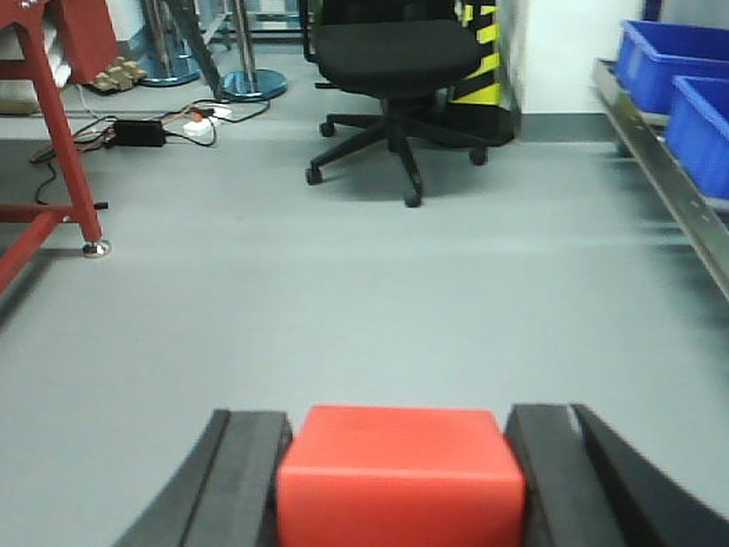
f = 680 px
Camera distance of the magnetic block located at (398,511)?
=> I'd say 9.3 cm.
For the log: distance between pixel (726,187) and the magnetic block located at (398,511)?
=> Around 149.5 cm.
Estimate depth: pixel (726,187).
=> Its depth is about 137.8 cm.
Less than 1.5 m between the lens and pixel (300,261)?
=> no
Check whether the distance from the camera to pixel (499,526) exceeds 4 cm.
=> yes
